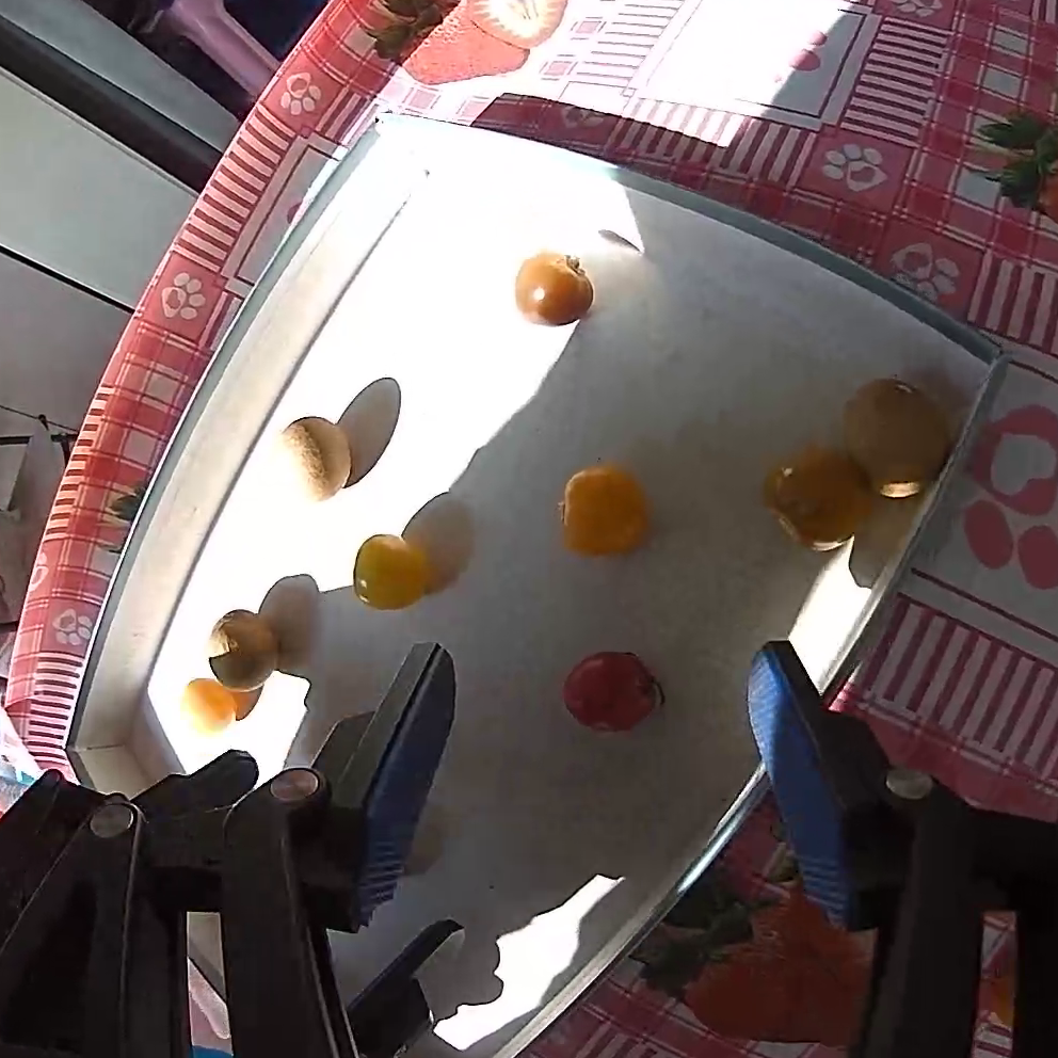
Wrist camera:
The red cherry tomato at (612, 690) is at a depth of 14.8 cm.
The true width of the red cherry tomato at (612, 690) is 2.1 cm.
